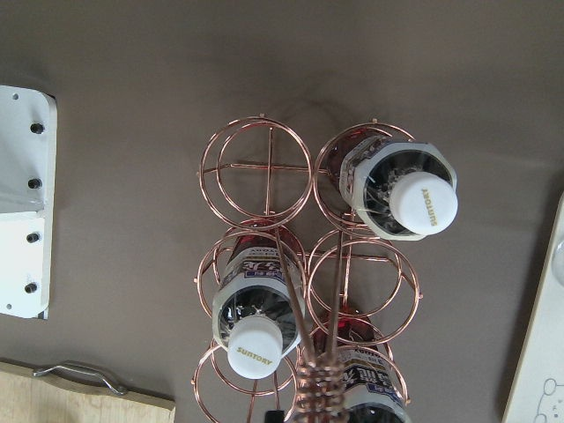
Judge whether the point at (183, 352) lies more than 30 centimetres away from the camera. Yes
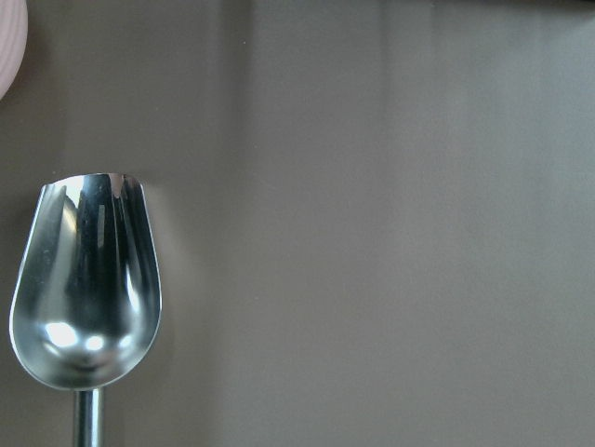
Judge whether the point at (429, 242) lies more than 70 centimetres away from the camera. No
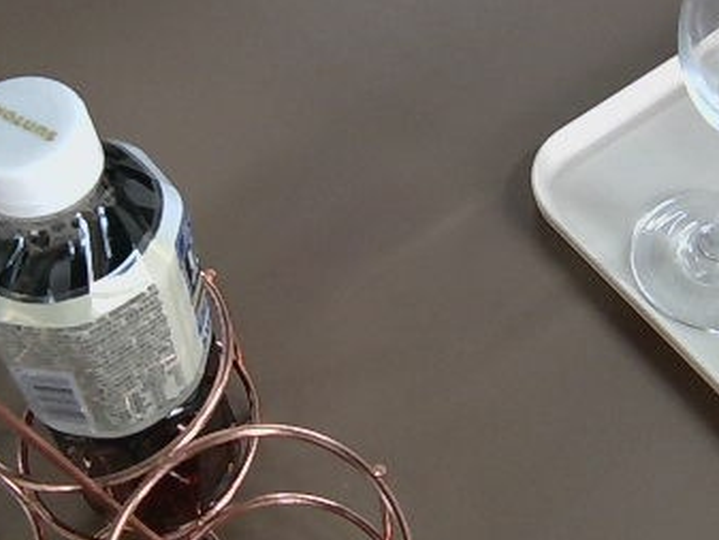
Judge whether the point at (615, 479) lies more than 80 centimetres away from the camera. No
